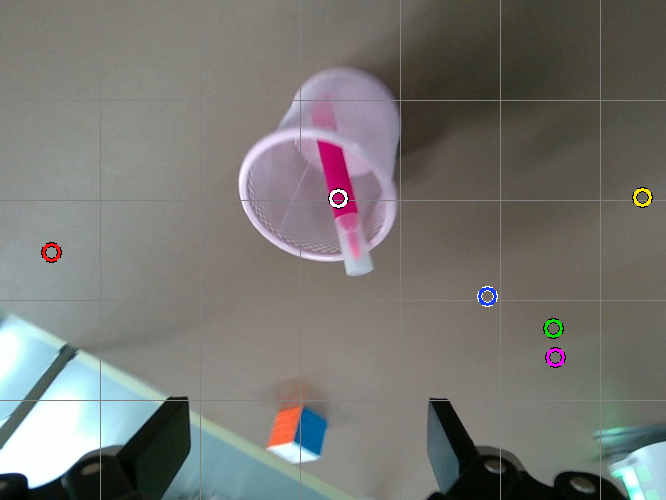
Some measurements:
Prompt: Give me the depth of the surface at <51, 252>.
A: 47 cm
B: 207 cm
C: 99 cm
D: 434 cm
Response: A

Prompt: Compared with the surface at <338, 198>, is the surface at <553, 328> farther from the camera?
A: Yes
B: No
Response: A

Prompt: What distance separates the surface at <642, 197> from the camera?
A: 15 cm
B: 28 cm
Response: B

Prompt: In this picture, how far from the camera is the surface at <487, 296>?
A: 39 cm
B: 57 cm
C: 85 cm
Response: A

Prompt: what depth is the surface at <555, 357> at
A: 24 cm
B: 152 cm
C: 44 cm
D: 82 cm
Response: C

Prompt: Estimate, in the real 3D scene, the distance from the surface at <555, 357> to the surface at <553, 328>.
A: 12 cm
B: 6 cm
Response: B

